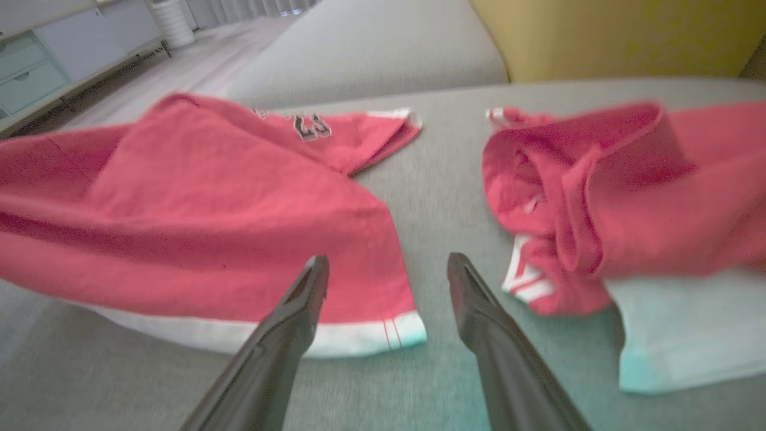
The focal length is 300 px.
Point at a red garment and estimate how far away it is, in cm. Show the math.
Pixel: (629, 183)
Edge pixels: (622, 106), (635, 274)
Size in the image = √((635 - 622)² + (274 - 106)²) = 169 px
Physical size ≈ 7.0 cm
Distance = focal length × physical size / size in the image = 300 × 7.0 / 169 = 12.4 cm
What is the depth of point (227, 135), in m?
0.17
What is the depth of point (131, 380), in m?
0.15
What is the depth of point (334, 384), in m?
0.14
